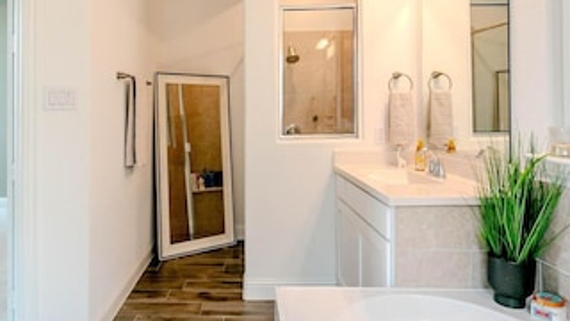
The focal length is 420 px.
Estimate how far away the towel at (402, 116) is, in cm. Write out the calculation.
Edge pixels: (402, 92), (402, 146)
Actual size ≈ 33.4 cm
Size in pixels = 146 − 92 = 54 px
Distance from the camera = focal length × actual size / size in pixels = 420 × 33.4 / 54 = 259.8 cm
